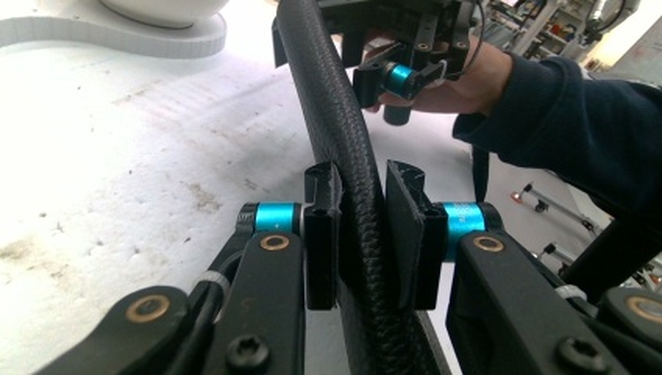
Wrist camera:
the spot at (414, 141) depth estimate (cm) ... 35
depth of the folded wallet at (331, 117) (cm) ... 12
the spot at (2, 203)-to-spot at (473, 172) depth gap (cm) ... 22
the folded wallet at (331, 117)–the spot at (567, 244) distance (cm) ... 231
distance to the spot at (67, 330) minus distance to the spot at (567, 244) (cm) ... -183
